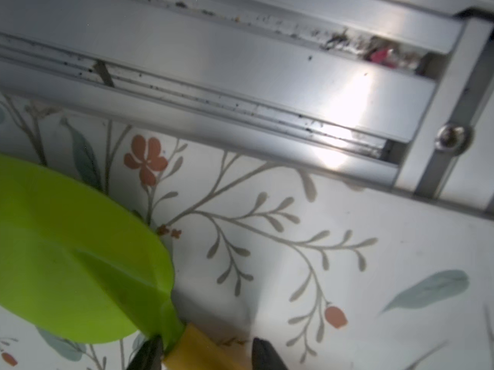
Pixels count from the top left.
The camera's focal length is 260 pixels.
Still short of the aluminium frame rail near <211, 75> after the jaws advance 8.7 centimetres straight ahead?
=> No.
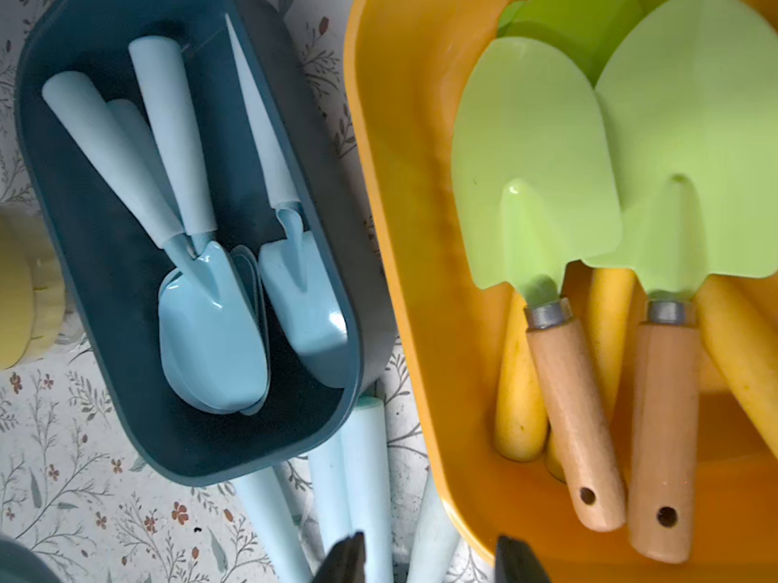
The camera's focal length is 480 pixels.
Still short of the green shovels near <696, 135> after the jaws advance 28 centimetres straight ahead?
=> No.
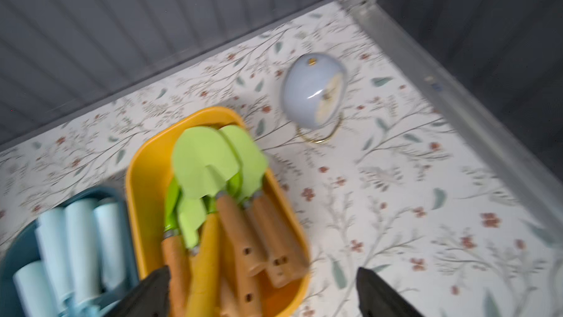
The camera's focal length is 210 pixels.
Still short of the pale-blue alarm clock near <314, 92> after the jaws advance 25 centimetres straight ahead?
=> No.
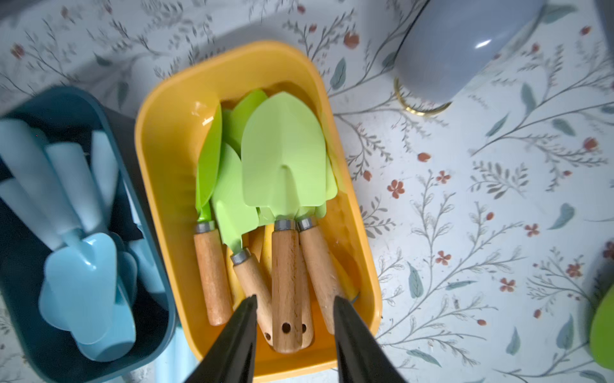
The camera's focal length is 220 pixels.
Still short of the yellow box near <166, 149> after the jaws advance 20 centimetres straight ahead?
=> No.
